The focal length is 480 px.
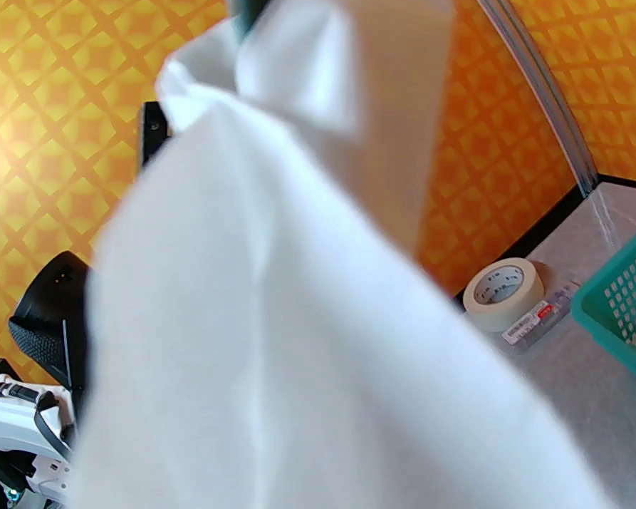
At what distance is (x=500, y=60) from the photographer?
70.9 centimetres

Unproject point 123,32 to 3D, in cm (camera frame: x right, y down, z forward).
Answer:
(-26.6, -31.8, 57.5)

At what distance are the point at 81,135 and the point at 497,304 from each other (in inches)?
24.22

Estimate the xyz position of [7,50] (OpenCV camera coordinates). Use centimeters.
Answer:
(-44.3, -31.0, 53.1)

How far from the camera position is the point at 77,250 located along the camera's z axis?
62.3cm

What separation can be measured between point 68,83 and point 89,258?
0.846 feet

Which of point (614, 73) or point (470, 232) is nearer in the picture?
point (614, 73)

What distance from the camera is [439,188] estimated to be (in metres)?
0.731

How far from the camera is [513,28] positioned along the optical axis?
0.666 metres

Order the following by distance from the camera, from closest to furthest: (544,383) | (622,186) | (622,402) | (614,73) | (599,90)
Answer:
(622,402) → (544,383) → (614,73) → (599,90) → (622,186)

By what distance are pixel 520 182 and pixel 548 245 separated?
0.127m

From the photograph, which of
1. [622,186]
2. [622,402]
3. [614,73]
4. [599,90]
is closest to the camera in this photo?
[622,402]

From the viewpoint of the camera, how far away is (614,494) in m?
0.326

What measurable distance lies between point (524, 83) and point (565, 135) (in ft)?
0.372

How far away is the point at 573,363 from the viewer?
0.489 meters

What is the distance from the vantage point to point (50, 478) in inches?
14.53

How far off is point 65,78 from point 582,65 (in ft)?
2.527

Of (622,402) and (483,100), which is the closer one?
(622,402)

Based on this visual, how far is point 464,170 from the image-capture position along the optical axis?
735mm

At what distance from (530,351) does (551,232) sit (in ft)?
0.961

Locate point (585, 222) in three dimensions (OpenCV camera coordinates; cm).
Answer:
(42.8, -5.8, 67.5)

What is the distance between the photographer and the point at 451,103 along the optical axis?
0.707 metres

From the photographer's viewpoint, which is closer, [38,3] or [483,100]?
[38,3]
